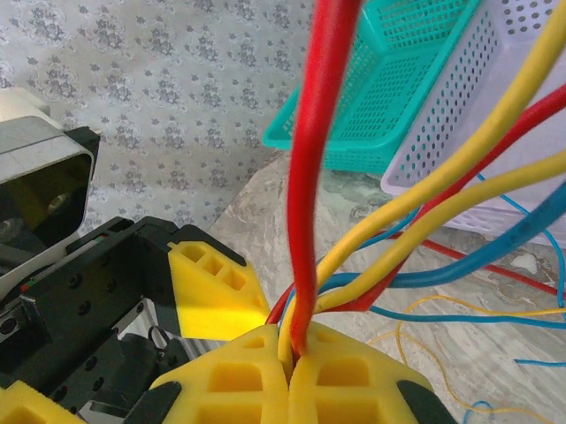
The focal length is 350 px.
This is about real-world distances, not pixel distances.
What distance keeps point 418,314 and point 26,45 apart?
0.68 m

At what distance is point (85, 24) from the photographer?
0.56 metres

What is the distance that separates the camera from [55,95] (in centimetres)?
56.7

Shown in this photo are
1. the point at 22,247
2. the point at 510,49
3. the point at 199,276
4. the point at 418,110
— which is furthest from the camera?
the point at 510,49

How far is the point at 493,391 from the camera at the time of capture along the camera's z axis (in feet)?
0.92

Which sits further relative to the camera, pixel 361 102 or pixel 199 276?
pixel 361 102

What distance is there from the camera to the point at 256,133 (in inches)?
30.75

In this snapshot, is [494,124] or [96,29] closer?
[494,124]

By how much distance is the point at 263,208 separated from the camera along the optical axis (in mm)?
641

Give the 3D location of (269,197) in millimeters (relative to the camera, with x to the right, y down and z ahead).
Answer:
(-28, -28, 650)

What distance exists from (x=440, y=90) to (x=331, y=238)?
235mm

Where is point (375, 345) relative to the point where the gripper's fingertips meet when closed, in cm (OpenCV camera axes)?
(9.5, 10.6, 27.0)

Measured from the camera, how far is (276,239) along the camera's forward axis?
56.5 centimetres

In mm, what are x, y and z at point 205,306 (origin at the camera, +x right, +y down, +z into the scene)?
(-39, 46, 169)

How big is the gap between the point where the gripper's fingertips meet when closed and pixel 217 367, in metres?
0.03

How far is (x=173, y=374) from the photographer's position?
6.7 cm

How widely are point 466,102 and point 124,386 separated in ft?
1.81

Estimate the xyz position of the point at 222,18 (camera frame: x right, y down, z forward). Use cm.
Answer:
(-12.1, -38.1, 67.0)

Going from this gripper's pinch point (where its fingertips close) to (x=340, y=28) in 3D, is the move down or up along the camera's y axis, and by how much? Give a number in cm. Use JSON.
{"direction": "up", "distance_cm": 5.5}

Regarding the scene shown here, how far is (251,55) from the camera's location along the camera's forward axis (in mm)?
722

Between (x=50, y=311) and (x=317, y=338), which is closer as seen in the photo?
(x=317, y=338)

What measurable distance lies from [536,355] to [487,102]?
324 millimetres

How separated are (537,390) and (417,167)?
242 millimetres

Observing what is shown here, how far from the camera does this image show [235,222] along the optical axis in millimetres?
673

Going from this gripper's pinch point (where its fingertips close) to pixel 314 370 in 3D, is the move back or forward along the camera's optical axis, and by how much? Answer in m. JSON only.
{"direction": "back", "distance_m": 0.025}

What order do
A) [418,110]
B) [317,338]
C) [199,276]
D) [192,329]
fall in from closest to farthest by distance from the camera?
[317,338] < [199,276] < [192,329] < [418,110]

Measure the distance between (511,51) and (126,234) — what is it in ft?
1.83
